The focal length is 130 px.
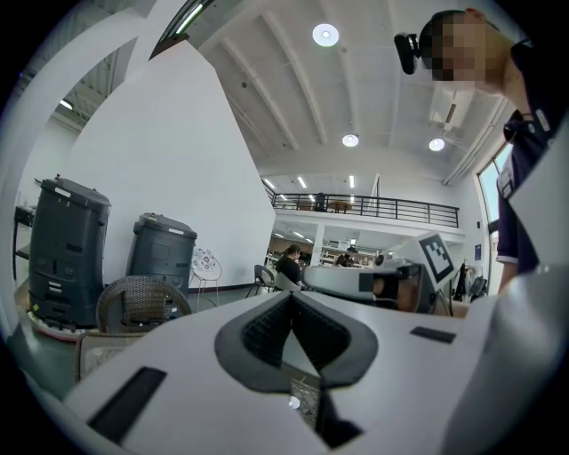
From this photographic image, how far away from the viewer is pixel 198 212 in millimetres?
1810

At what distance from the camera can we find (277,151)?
6.779 meters

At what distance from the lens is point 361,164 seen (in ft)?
16.563

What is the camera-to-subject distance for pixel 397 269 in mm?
124

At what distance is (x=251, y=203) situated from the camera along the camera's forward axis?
281.3 centimetres

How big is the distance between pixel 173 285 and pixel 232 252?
1.538 m

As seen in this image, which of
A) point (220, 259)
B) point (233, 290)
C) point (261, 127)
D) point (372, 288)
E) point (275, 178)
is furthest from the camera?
point (275, 178)

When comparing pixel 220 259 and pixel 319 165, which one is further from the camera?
pixel 319 165

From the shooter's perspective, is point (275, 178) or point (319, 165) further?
point (275, 178)

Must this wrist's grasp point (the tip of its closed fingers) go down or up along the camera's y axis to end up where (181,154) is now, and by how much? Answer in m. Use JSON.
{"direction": "up", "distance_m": 1.042}

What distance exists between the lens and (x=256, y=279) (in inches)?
95.91

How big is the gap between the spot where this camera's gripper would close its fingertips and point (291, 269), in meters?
1.812

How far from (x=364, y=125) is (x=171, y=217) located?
6550 mm

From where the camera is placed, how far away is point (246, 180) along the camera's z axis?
260.2 centimetres

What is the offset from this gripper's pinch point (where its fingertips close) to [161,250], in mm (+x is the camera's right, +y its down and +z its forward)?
(-1013, 137, 739)

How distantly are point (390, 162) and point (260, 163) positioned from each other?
669.1cm

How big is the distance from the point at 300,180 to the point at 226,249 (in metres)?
6.126

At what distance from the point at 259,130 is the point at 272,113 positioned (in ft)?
4.118

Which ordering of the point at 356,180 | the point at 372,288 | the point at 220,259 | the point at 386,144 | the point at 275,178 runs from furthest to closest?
1. the point at 275,178
2. the point at 356,180
3. the point at 386,144
4. the point at 220,259
5. the point at 372,288

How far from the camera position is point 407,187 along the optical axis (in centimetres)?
435.1

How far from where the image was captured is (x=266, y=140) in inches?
242.21

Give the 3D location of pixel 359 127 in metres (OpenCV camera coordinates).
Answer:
(2.944, -3.971, 4.254)

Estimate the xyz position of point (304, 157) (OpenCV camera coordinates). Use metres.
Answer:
(0.922, -3.423, 6.200)

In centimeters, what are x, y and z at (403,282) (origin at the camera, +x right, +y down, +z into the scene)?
(13.3, 6.3, 11.8)

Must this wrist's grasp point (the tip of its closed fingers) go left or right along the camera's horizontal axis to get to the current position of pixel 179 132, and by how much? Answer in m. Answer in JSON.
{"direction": "left", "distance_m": 1.450}

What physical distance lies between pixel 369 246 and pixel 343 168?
13.836ft
